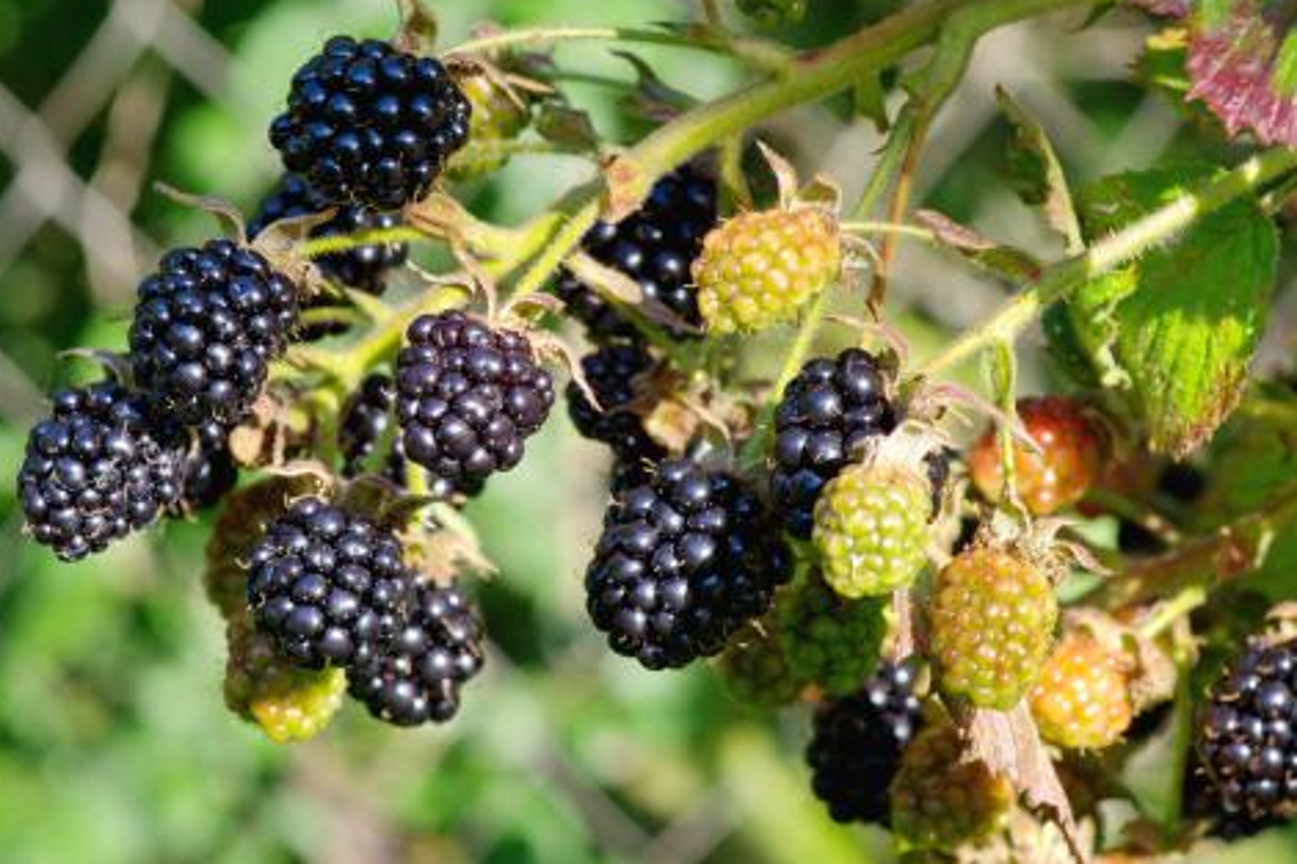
The unripe green blackberry at (x=992, y=627) sits 37.0 cm from the camera.
The segment joining the blackberry at (x=682, y=567) and the unripe green blackberry at (x=992, y=627) has a length of 3.4 cm.
Relative to the camera, the blackberry at (x=682, y=567) sits at a depth of 37.0 cm.
